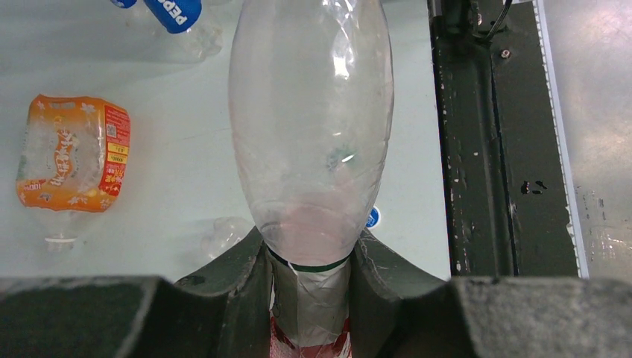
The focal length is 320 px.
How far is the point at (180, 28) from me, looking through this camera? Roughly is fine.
Approx. 37cm
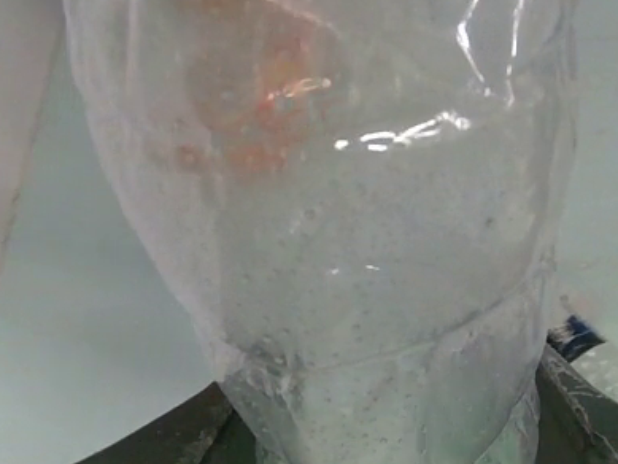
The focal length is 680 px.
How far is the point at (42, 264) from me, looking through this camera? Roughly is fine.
Approx. 63cm
